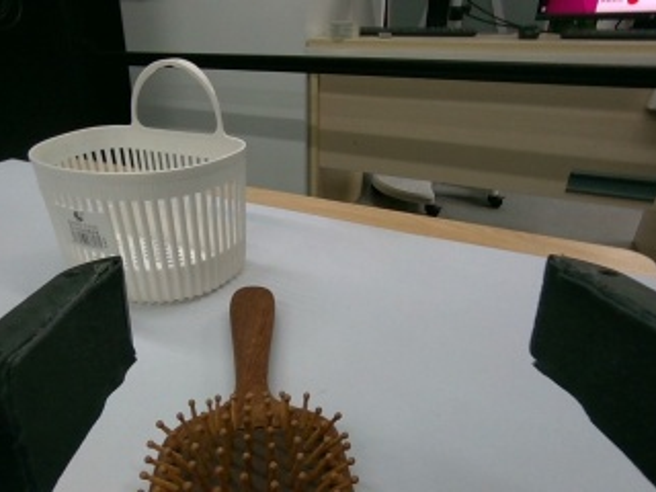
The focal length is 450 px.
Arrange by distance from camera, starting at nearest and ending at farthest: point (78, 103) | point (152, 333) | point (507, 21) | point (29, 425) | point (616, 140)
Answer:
1. point (29, 425)
2. point (152, 333)
3. point (616, 140)
4. point (78, 103)
5. point (507, 21)

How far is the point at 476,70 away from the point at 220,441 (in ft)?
3.318

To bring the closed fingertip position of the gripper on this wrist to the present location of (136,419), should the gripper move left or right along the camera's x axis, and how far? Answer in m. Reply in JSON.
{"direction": "left", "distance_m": 0.097}

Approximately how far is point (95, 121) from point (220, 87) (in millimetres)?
446

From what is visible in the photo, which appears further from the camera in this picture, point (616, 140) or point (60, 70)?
point (60, 70)

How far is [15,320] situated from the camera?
63 mm

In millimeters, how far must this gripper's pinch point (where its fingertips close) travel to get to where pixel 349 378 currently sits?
156

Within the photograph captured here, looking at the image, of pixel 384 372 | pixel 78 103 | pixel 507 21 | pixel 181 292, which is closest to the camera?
pixel 384 372

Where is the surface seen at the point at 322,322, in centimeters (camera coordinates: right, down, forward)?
(-0.4, 5.1, 29.8)

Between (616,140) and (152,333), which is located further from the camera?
(616,140)

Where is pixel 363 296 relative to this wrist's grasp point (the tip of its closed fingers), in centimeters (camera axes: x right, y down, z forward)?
(2.6, 3.0, 21.6)

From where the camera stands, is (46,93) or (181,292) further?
(46,93)

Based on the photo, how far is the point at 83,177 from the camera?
26.0 centimetres

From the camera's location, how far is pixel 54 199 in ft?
0.917

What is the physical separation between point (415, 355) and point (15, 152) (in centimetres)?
158.3

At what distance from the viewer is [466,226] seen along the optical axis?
49.8 cm

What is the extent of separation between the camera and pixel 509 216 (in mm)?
1989

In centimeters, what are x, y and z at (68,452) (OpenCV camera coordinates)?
(-4.1, 3.3, 6.7)

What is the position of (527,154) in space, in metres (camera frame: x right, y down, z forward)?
(0.572, -0.263, 1.330)

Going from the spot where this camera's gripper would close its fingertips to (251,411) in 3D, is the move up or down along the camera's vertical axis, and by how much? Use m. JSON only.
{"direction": "down", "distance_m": 0.063}

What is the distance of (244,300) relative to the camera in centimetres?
28.6

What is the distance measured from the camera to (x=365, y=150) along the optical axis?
1508 mm

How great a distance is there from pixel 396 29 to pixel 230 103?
0.617 metres

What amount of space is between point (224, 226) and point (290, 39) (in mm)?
1260

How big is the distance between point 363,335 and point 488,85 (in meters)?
1.191

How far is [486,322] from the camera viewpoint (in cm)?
30.5

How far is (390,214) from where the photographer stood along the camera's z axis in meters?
0.525
